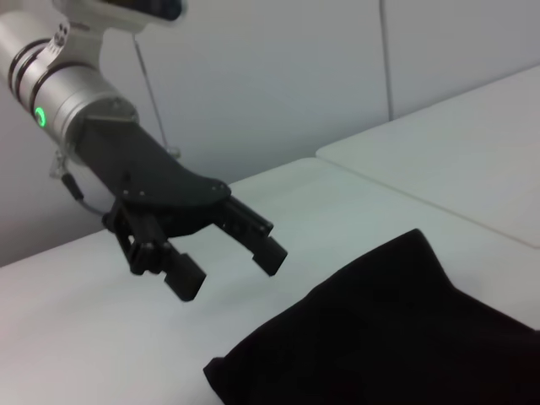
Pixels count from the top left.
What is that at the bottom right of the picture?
It looks like a piece of black cloth.
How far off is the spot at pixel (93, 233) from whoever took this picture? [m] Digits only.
0.776
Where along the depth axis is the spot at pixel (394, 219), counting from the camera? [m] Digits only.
0.588
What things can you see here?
I can see a robot arm with a gripper, a black cloth, a white table surface and a pale grey backdrop.
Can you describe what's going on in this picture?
A robot arm with a dark two-fingered gripper reaches in from the upper left over a white surface. A piece of black fabric lies on the surface toward the lower right. Behind it all is a plain pale grey wall or panel.
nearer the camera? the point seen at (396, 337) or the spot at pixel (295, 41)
point seen at (396, 337)
